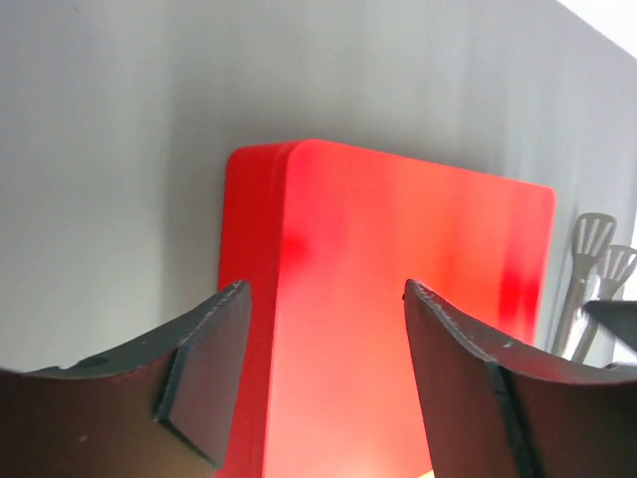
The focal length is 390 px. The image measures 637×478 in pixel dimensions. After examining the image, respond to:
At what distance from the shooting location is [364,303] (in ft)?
0.643

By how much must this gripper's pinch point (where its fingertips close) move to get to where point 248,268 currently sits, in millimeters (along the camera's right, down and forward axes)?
(-37, -5, 36)

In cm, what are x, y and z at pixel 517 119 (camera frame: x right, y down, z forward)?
(18.8, -11.7, 37.4)

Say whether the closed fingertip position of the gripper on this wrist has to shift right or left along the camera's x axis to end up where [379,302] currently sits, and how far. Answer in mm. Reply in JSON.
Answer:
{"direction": "right", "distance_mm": 28}

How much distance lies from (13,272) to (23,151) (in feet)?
0.167

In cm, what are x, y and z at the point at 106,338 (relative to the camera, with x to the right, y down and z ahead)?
(-10.5, 4.8, 18.8)

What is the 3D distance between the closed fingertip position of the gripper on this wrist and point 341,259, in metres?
0.036

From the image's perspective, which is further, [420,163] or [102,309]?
[420,163]

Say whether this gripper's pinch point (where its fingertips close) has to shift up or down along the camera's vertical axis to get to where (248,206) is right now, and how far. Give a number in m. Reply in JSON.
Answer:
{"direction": "up", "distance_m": 0.035}

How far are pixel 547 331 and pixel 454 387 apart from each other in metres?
0.475

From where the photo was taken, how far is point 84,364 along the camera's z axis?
72 mm

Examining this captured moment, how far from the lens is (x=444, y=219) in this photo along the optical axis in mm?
225

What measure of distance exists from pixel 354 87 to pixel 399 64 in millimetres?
46

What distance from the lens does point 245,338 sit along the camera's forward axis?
0.456 ft

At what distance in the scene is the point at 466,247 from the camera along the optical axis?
0.793ft

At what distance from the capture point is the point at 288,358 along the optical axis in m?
0.172

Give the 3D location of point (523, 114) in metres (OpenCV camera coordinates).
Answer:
(0.196, -0.123, 0.379)

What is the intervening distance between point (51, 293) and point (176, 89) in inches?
4.38

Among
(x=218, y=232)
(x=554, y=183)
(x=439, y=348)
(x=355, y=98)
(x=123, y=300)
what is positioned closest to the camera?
(x=439, y=348)

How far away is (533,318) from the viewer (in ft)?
1.017

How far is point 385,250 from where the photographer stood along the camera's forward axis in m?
0.200

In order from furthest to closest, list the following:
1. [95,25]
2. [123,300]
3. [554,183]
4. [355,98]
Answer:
1. [554,183]
2. [355,98]
3. [123,300]
4. [95,25]

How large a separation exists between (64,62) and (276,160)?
9.8 centimetres

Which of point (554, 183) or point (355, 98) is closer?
point (355, 98)

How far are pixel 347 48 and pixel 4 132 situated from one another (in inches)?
7.39

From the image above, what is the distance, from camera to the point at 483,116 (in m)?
0.341

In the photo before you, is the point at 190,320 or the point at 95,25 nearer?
the point at 190,320
